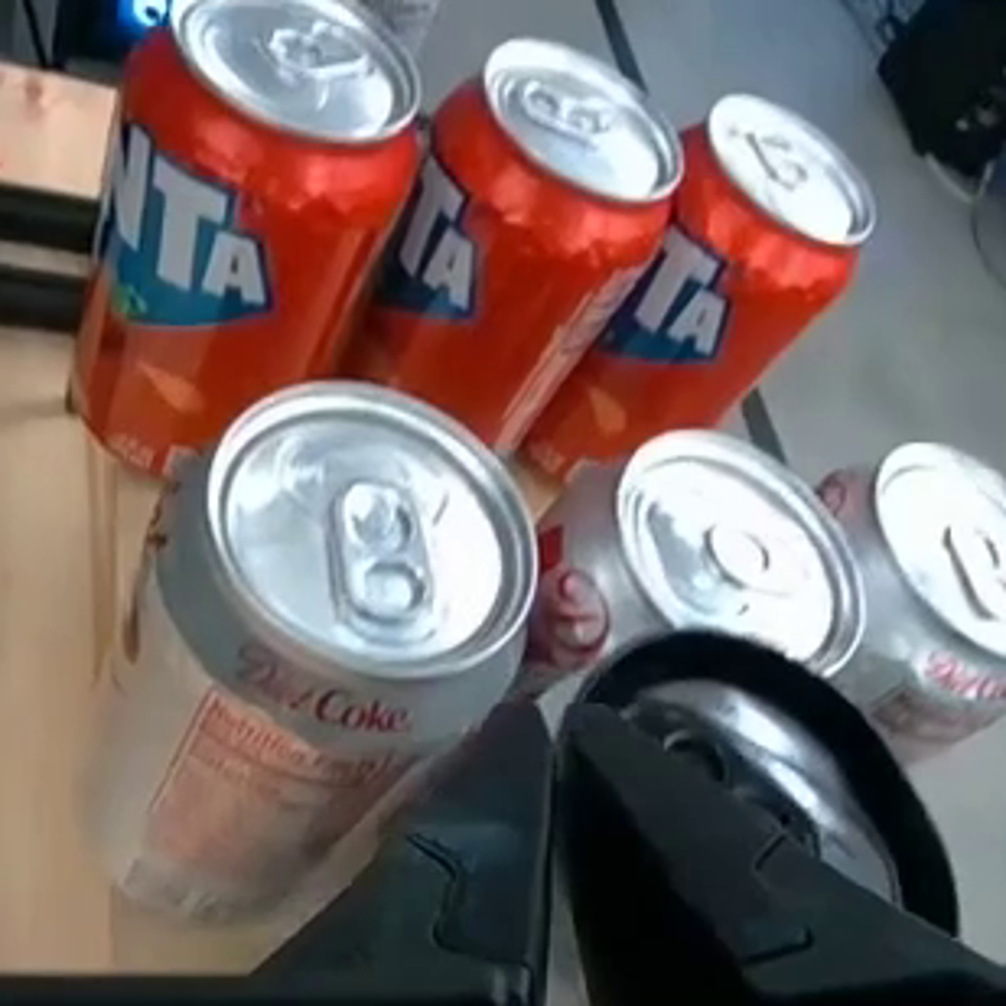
The camera is separated from the silver can located at (333, 587) by 6.1in.
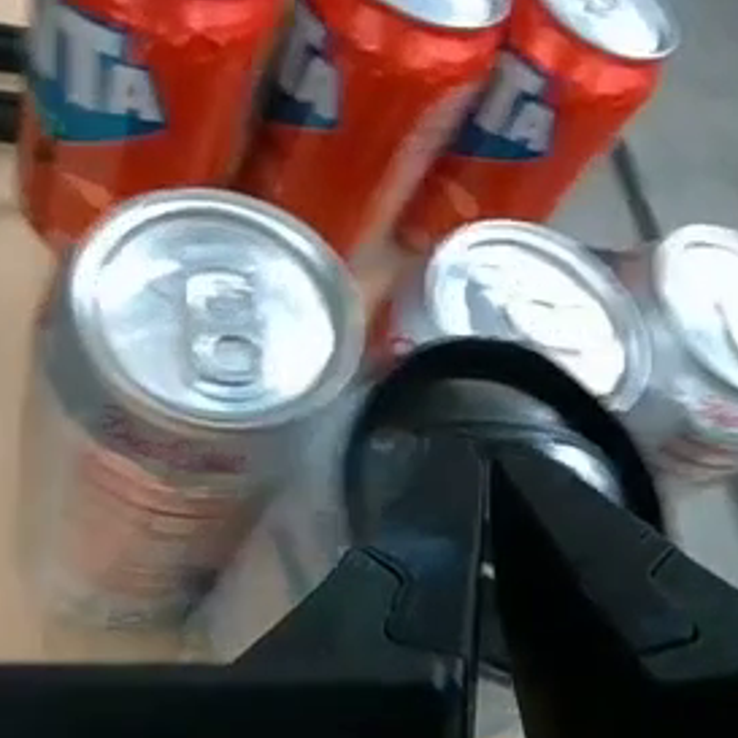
The camera is separated from the silver can located at (198, 336) by 6.3in.
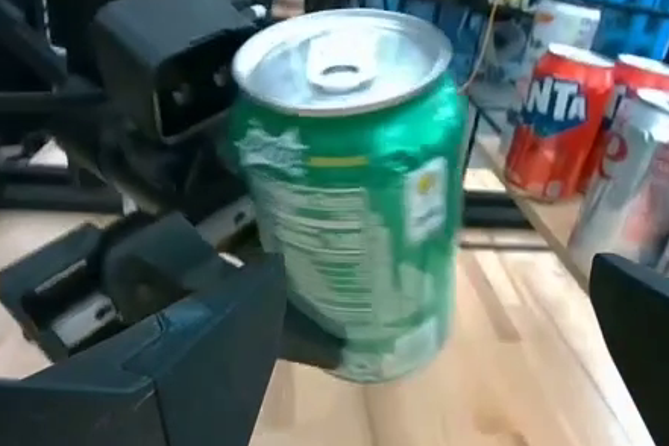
The camera is separated from the green can located at (349, 114) by 4.9in.
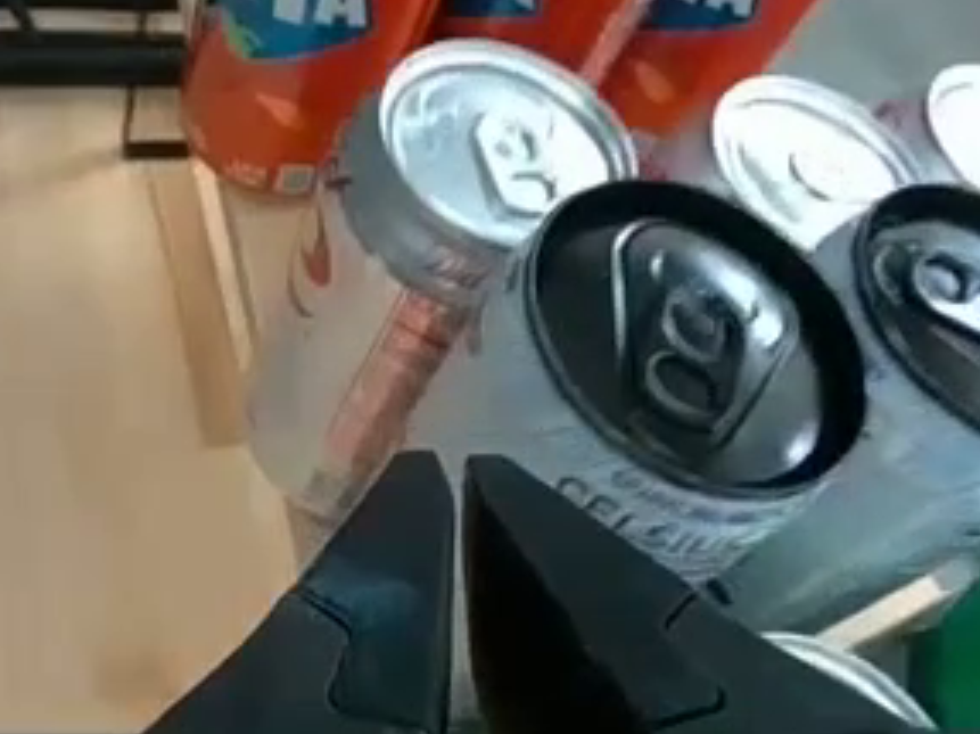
The camera is separated from the black lid located at (694, 336) by 6.2in.
